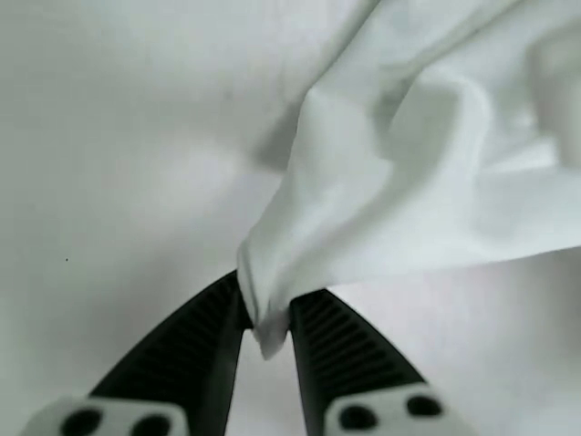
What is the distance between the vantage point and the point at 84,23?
19.0 centimetres

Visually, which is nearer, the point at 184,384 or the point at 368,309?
the point at 184,384

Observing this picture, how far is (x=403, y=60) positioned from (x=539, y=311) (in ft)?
0.453

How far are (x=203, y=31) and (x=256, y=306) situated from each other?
13.1cm

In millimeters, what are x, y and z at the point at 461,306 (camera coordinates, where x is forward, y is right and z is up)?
(207, 86, -44)

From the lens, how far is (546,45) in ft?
0.547

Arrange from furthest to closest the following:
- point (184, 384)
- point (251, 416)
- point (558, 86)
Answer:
1. point (251, 416)
2. point (558, 86)
3. point (184, 384)

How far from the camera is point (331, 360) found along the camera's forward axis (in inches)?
3.67

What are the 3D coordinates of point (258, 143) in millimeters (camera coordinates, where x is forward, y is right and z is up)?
(196, -15, 35)

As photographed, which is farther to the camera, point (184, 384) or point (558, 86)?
point (558, 86)

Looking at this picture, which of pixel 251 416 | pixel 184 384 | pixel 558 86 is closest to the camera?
pixel 184 384

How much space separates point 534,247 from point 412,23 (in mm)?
111

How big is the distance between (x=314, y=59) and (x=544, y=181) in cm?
11.4

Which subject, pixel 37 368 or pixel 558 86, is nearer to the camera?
pixel 558 86

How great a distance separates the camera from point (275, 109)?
191mm

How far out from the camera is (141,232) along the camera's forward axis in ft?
0.699

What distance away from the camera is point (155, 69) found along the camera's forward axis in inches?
7.57

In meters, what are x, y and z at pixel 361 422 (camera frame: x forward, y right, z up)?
(0.077, 0.013, -0.038)

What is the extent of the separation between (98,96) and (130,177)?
4.1 cm

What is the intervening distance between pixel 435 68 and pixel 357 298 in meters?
0.113

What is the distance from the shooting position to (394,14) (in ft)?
0.570

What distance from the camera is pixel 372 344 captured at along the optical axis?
0.318 ft

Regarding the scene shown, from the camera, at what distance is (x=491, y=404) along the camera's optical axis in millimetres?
219
